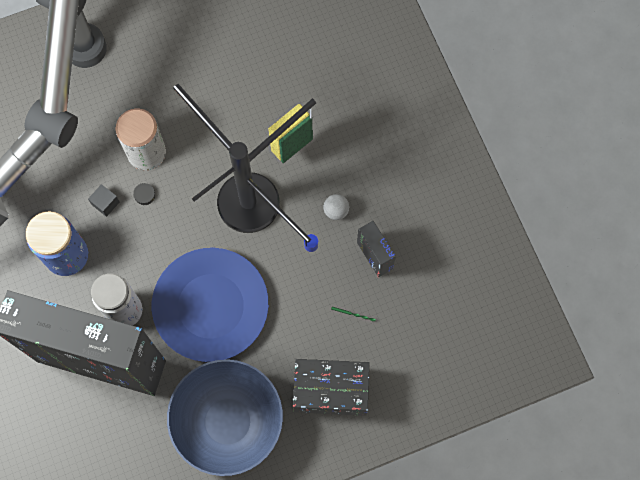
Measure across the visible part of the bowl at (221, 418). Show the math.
True size ≈ 17.8 cm
Edge pixels: (167, 418), (282, 418)
Size in pixels = 282 - 167 = 115 px
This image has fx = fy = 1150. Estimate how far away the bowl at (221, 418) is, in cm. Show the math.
Distance = focal length · true size / size in pixels = 1150 · 17.8 / 115 = 178.0 cm
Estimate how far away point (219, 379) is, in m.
1.827
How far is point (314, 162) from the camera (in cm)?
194.8
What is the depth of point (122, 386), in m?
1.832
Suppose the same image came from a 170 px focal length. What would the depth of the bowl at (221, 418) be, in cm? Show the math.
Distance = focal length · true size / size in pixels = 170 · 17.8 / 115 = 26.3 cm
